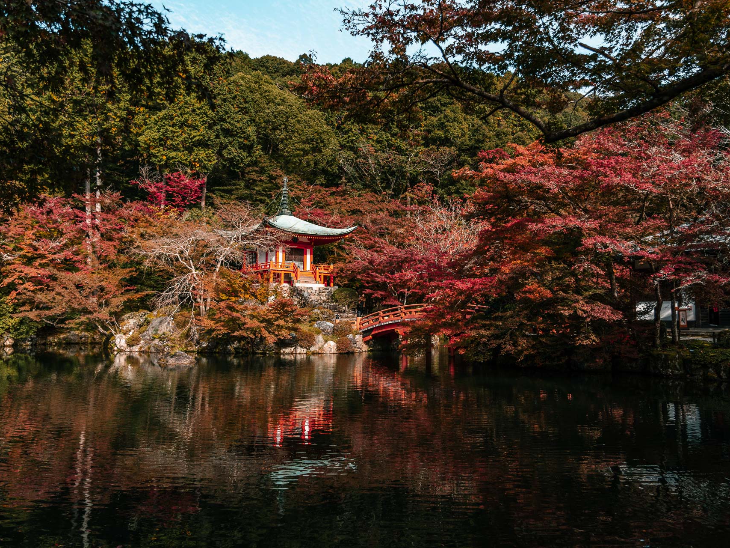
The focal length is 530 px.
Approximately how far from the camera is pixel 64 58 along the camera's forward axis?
4.72 m

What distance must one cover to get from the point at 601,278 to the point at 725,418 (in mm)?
5639

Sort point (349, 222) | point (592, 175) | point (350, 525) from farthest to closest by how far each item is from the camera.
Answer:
point (349, 222) → point (592, 175) → point (350, 525)

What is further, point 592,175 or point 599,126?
point 592,175

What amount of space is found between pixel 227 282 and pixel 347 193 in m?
11.9

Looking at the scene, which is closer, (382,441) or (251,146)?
(382,441)

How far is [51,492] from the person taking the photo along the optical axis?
5.00 meters

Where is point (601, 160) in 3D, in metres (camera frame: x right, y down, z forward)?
(5.14, -2.46, 11.46)

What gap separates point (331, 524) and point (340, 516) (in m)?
0.17

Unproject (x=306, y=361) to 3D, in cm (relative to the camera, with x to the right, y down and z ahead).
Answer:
(-187, 278, 1695)

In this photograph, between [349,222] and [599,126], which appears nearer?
[599,126]

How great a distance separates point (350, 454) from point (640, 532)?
3227 millimetres

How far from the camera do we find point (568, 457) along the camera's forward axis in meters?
6.22

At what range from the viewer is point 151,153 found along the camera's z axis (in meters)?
26.6

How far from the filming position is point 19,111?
16.7 feet

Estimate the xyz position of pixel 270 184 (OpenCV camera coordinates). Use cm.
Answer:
(-528, -496, 2955)

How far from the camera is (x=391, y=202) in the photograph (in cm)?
2698

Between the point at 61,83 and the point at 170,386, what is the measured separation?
812 centimetres

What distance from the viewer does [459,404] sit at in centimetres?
957

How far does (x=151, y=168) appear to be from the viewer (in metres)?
28.5

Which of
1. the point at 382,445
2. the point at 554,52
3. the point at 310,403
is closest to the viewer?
the point at 554,52

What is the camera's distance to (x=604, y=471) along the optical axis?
5.70 metres

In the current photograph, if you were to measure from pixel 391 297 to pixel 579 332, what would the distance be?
410 inches
